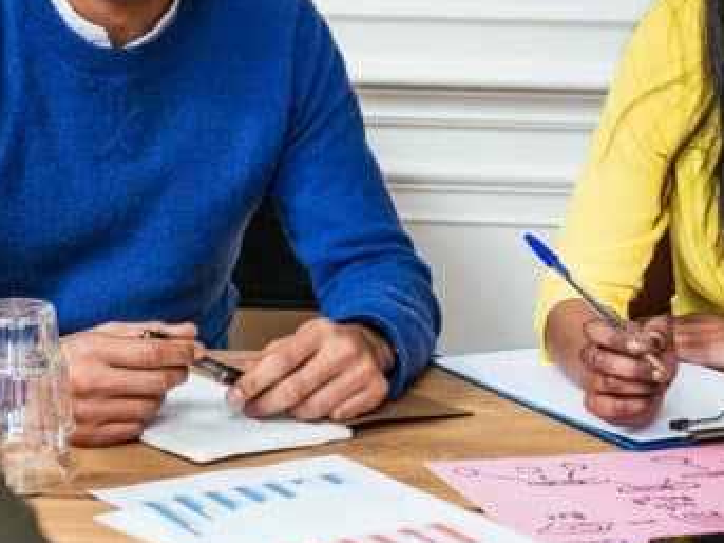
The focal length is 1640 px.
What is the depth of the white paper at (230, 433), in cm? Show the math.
Edge pixels: (180, 383), (345, 440)
Physical size ~ 14.8 cm
Size in pixels = sqrt((345 - 180)**2 + (440 - 383)**2) = 175 px
Depth = focal length * physical size / size in pixels = 1640 * 14.8 / 175 = 138.7 cm
